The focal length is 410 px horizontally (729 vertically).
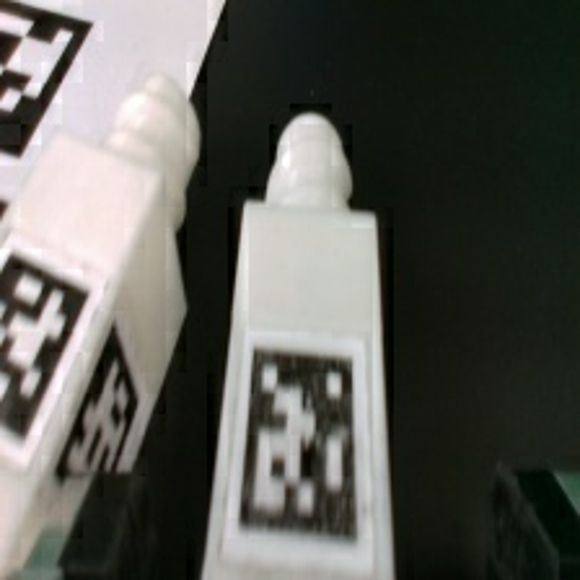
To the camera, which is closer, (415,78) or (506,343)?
(506,343)

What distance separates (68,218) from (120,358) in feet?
0.068

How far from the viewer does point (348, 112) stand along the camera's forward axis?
15.3 centimetres

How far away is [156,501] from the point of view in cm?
9.8

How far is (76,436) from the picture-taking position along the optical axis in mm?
78

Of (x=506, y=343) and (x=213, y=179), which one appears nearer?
(x=506, y=343)

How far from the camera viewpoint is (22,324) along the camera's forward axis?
8.0 cm

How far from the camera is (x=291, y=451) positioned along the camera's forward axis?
0.072 m

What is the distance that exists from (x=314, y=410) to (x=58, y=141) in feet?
0.236

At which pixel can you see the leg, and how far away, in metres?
[306,389], 0.076 metres

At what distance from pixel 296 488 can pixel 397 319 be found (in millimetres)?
60

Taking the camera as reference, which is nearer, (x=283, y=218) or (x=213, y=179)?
(x=283, y=218)

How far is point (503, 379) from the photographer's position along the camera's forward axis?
11.3cm

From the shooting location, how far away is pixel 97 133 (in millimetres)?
145

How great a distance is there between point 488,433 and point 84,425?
9.6 cm

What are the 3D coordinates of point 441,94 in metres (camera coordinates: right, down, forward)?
(0.057, -0.041, 0.158)

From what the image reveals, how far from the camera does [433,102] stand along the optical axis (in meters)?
0.156

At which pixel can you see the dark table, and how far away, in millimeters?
(480,260), 129 millimeters

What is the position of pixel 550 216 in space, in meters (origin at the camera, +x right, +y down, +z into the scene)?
(0.085, -0.013, 0.136)
